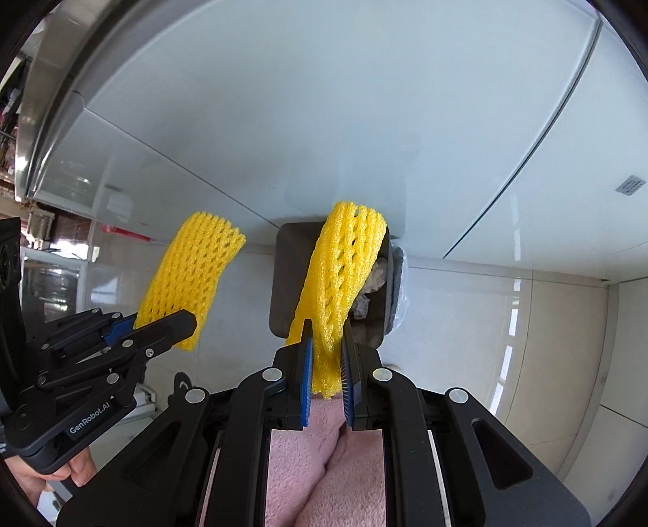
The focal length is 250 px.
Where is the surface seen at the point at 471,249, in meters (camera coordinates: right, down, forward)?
(0.318, -0.035, 0.467)

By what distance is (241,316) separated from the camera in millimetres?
840

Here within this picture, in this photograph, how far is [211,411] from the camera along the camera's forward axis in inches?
2.43

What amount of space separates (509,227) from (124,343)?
447 millimetres

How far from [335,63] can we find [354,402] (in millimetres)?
160

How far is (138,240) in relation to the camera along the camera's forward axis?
107.5cm

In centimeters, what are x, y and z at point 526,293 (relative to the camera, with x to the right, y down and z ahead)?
(63.1, 8.5, 58.1)

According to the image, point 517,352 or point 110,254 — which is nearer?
point 517,352

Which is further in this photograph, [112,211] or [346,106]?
[112,211]

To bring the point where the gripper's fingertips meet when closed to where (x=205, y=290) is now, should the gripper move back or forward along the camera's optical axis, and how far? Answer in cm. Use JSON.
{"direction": "forward", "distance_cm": 2.1}

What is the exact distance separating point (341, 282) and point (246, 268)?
2.581 ft

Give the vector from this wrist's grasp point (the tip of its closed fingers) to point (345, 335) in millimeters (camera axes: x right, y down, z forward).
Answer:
(8, -8, -28)

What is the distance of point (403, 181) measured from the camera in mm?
244

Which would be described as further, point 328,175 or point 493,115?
point 328,175

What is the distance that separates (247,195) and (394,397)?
0.347m

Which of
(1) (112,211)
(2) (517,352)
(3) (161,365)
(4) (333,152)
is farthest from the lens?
(3) (161,365)

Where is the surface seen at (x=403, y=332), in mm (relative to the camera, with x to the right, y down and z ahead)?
(235, 192, 686)

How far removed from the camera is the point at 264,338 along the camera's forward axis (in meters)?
0.805

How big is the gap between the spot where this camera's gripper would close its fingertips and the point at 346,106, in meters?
0.147

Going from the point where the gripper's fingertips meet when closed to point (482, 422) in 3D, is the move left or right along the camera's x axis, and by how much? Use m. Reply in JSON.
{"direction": "right", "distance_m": 0.044}

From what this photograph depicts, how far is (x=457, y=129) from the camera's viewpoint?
142 mm

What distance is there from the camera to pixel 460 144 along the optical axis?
0.158 metres

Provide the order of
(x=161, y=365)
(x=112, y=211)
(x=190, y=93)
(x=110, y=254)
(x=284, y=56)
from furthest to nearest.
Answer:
1. (x=110, y=254)
2. (x=161, y=365)
3. (x=112, y=211)
4. (x=190, y=93)
5. (x=284, y=56)

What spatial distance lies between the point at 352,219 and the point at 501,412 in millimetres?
863

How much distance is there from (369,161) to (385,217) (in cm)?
16.5

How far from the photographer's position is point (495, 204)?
240mm

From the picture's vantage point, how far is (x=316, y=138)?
18.9cm
